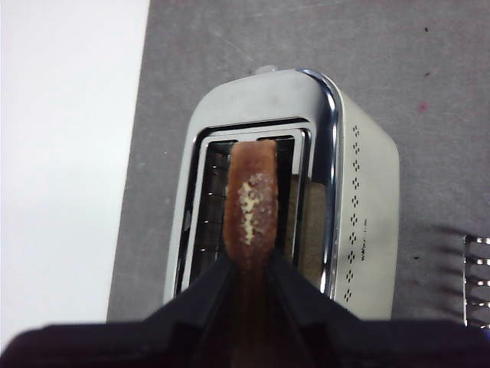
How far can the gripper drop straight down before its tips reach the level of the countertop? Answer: around 0.287 m
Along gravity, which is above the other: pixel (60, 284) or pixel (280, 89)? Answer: pixel (280, 89)
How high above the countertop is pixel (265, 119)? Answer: around 0.180 m
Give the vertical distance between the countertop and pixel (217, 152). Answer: around 0.166 m
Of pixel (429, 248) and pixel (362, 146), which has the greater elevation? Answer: pixel (362, 146)
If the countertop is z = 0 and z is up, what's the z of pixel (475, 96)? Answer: around 0.000 m
